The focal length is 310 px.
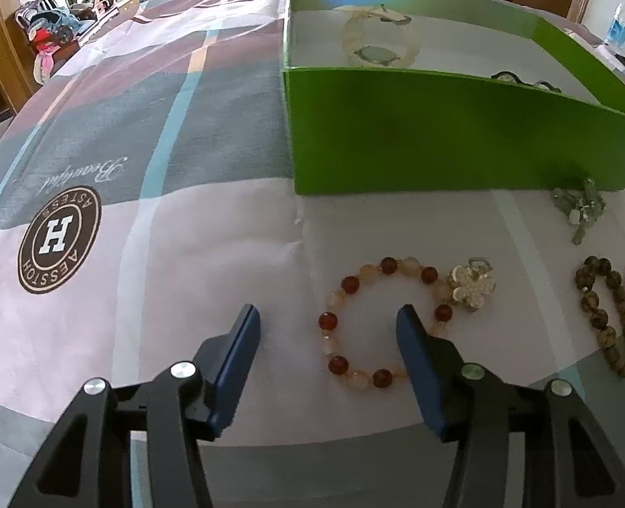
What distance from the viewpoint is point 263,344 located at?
0.125m

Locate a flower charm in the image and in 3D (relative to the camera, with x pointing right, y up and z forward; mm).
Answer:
[473,284], at (73, -15, 129)

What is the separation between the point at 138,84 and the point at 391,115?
0.260m

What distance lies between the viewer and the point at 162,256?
0.145 meters

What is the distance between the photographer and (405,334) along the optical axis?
0.341 feet

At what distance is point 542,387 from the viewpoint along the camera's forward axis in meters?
0.106

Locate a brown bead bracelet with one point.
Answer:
(606, 315)

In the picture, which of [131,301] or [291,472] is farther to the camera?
[131,301]

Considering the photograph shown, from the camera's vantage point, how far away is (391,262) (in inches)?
5.45

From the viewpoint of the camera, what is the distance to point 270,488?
9.5 cm

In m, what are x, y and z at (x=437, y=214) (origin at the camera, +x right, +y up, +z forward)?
(0.065, 0.020, 0.154)

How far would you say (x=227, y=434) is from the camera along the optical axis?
0.106 m

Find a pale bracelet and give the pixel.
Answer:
[377, 37]

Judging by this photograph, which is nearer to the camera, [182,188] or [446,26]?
[182,188]

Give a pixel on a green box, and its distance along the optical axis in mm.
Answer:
[454, 131], 123 mm

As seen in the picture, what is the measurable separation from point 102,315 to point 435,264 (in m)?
0.166

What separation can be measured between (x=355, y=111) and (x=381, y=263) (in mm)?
67

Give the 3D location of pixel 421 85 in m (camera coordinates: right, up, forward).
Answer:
(0.041, 0.064, 0.103)

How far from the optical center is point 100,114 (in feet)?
0.714

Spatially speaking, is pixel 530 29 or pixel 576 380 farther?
pixel 530 29

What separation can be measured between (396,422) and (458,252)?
3.37 inches
